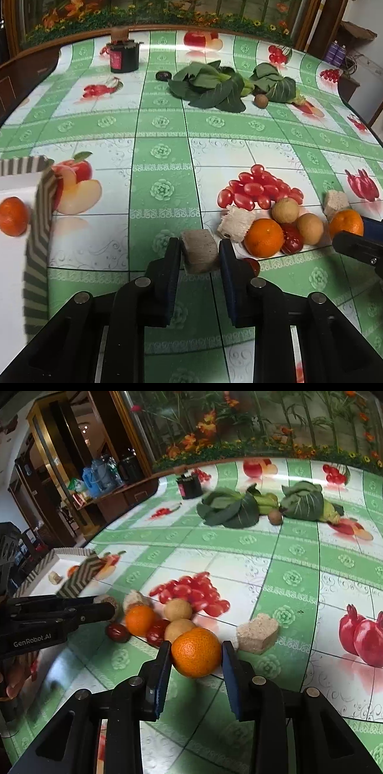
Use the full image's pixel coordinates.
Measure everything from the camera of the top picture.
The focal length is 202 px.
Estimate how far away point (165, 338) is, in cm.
10.8
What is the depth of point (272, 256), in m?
0.154
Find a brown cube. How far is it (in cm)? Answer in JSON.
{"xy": [200, 250], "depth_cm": 11.3}
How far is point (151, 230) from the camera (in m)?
0.151
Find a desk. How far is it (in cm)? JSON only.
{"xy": [162, 130], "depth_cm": 21.8}
